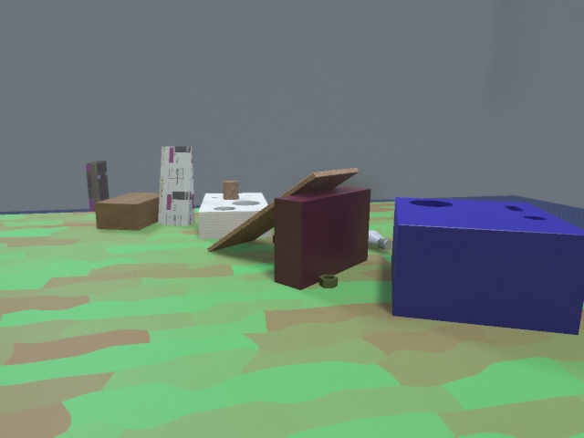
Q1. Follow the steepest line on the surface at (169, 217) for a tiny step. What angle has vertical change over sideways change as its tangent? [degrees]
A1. 78°.

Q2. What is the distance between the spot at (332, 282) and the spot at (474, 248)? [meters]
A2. 0.136 m.

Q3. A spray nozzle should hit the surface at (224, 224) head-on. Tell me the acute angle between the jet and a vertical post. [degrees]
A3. 90°.

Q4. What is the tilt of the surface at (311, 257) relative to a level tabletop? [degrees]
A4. 90°.

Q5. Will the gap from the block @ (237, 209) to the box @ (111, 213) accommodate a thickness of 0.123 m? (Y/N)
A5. N.

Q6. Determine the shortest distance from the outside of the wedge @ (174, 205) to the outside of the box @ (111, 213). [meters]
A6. 0.008 m.

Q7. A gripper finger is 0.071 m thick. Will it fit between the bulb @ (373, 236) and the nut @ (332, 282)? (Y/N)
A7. Y.

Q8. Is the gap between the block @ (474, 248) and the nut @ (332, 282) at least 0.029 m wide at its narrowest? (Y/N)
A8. Y.

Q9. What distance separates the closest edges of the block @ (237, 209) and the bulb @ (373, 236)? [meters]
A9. 0.134 m.

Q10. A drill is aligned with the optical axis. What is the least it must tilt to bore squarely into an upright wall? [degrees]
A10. 12°.

